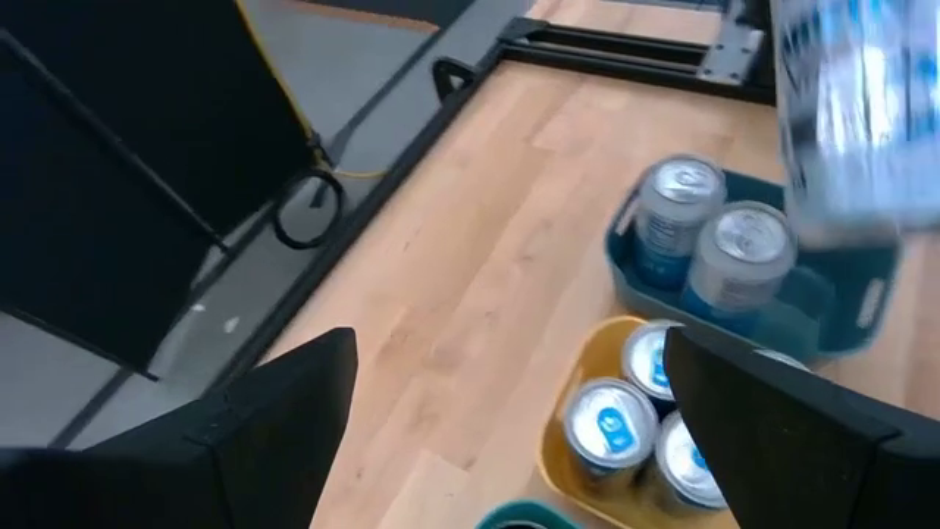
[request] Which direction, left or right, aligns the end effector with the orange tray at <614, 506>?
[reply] Looks like right.
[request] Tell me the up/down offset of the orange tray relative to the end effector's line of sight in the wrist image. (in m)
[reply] I'd say 0.238 meters down.
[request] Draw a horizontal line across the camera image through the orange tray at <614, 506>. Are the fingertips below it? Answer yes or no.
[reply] No.
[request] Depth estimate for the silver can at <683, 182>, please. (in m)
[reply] Approximately 0.376 meters.
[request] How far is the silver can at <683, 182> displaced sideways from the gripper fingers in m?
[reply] My estimate is 0.156 meters right.
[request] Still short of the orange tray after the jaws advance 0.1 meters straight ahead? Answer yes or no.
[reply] yes
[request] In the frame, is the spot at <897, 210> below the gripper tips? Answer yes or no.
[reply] No.
